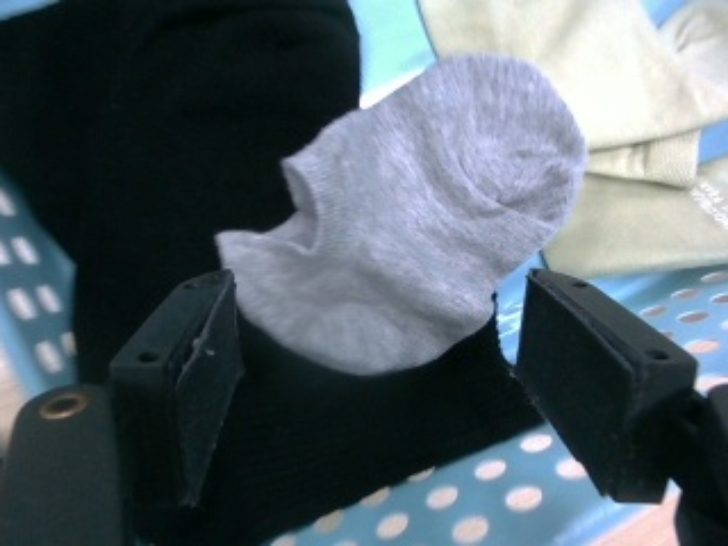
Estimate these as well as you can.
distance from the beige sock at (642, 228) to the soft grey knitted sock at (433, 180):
8.1 centimetres
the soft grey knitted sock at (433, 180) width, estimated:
7.7 centimetres
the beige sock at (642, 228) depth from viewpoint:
18.0 centimetres
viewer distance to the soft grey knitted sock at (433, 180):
17.2 centimetres
